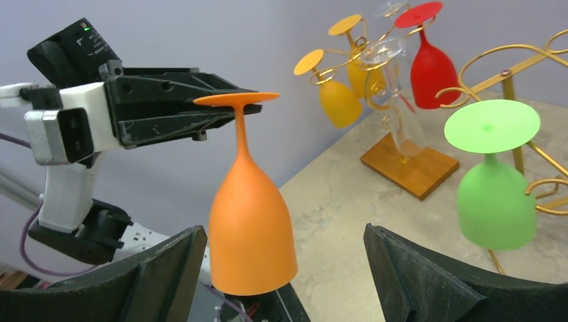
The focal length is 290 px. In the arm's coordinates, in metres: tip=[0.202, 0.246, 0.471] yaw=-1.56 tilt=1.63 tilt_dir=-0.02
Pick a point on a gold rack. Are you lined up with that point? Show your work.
Gold rack: at (545, 53)
Going straight down, the gripper lands: below the image
Error right in the image ≈ 0.236 m
Error up in the image ≈ 0.207 m
Image right, in the arm's axes = (cos(yaw), sin(yaw)) = (cos(-1.56), sin(-1.56)) = (0.011, -1.000)
Image up, in the arm's axes = (-sin(yaw), cos(yaw)) = (1.000, 0.011)
Move = error right × image right + error up × image up = 0.236 × (0.011, -1.000) + 0.207 × (1.000, 0.011) = (0.210, -0.234) m
New position = tip + move = (0.202, 0.246) + (0.210, -0.234) = (0.412, 0.012) m
Length of the move = √(0.210² + (-0.234)²) = 0.314 m
Lined up (within 0.02 m)? 0.314 ≥ 0.02, so no
